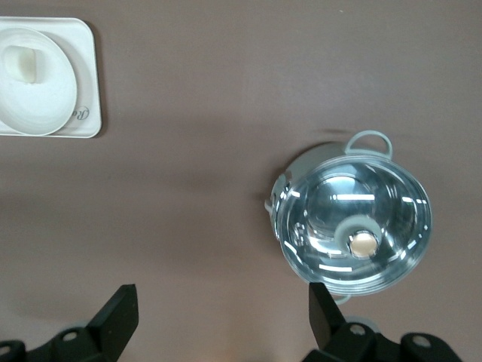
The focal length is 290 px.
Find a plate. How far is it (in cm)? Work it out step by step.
Pixel: (38, 108)
Endpoints: (38, 32), (38, 135)
Apparent span = 135 − 32 = 103 px
Real span ≈ 19.9 cm
Distance from the camera = focal length × real span / apparent span = 290 × 19.9 / 103 = 56.0 cm
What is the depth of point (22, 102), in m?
0.594
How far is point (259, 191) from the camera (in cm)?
60.5
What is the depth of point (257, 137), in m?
0.576
